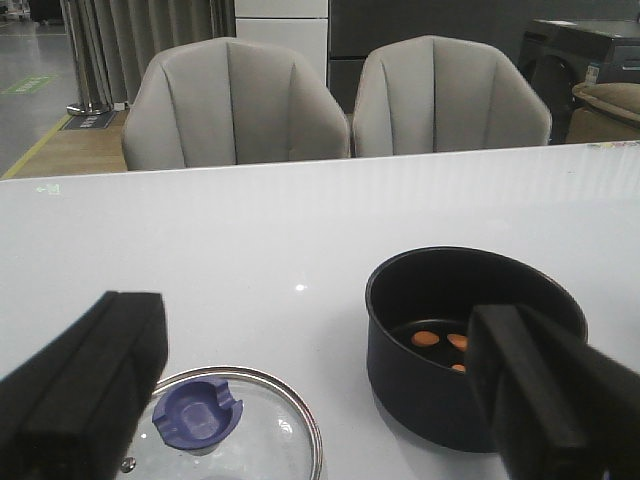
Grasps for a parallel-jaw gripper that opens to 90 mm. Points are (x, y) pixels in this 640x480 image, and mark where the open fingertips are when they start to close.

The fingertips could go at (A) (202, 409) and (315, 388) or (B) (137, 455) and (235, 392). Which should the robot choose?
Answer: B

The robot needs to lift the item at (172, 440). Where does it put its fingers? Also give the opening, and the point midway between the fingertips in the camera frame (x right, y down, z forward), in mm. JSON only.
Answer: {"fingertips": [[141, 454], [259, 422]], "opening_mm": 82, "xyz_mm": [-84, 156, 355]}

